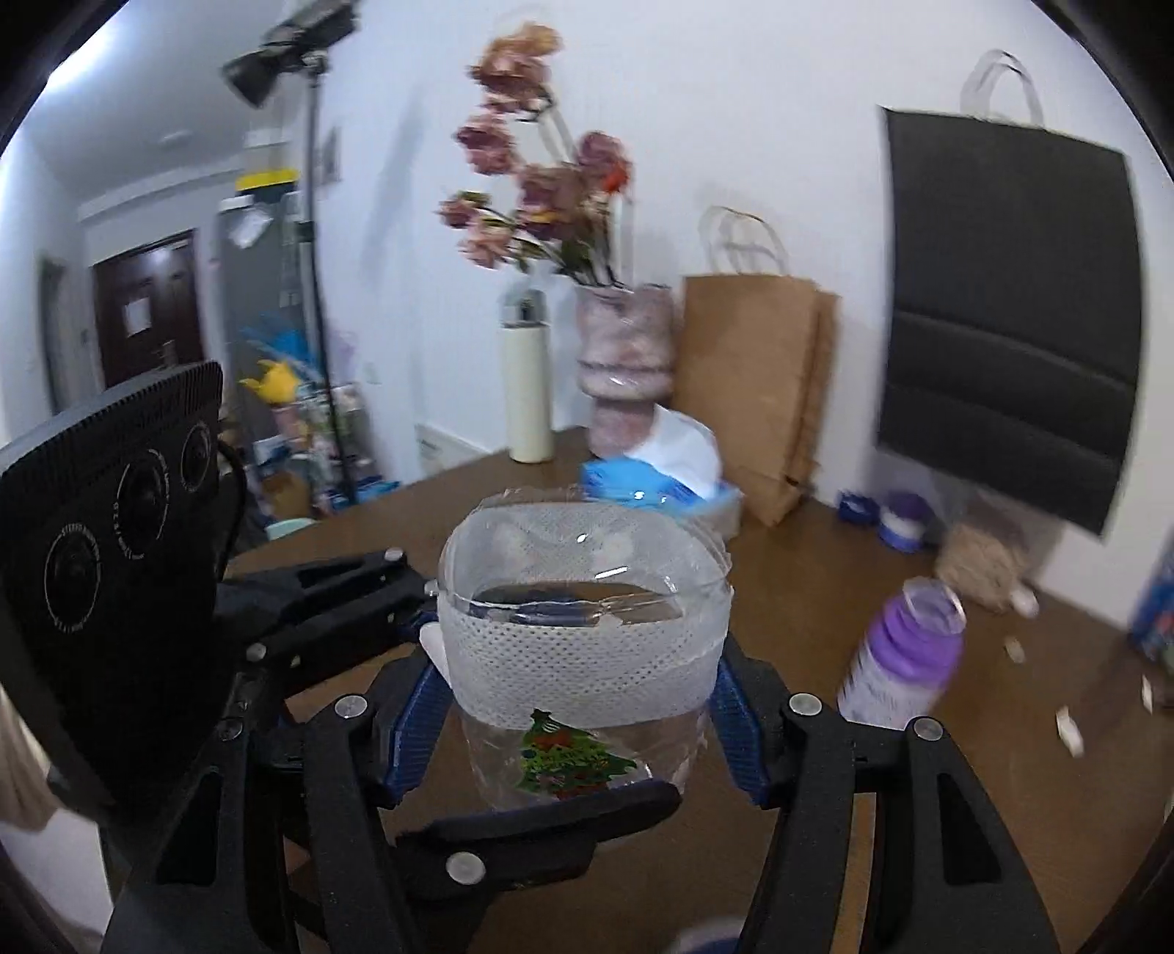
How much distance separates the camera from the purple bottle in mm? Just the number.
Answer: 182
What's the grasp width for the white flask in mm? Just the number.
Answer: 64
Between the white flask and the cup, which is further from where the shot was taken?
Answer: white flask
